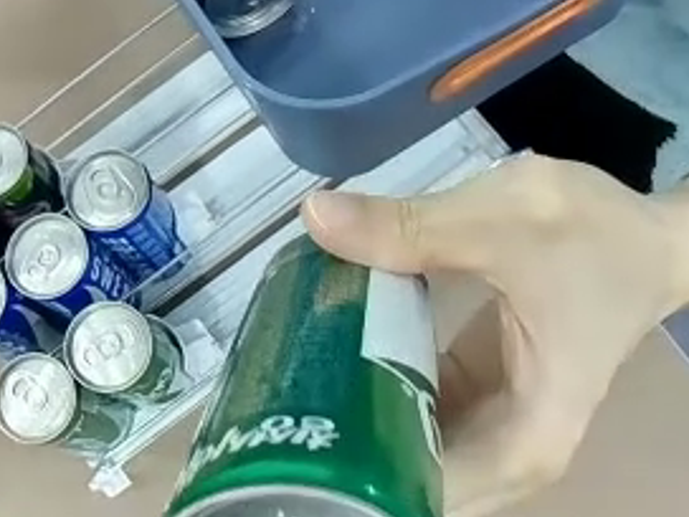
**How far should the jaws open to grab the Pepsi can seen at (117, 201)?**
4.6 centimetres or so.

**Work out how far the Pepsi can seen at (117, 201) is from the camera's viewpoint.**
52.7 centimetres from the camera.

